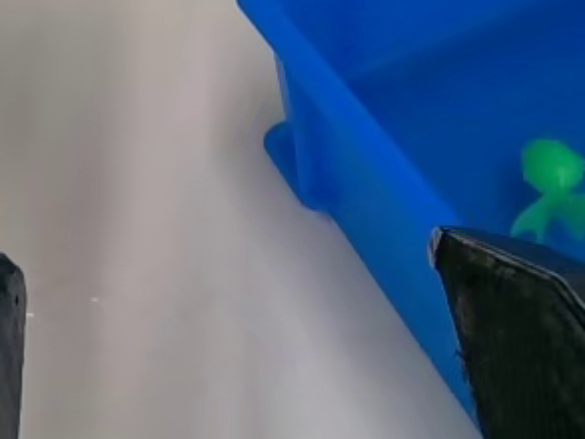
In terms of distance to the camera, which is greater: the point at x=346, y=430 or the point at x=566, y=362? the point at x=346, y=430
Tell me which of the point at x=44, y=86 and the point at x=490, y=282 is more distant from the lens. the point at x=44, y=86
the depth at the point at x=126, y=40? 38.5 centimetres
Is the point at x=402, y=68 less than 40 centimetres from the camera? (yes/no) yes
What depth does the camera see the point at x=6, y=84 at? 37.7 centimetres
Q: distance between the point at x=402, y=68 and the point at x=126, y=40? 15.1 centimetres
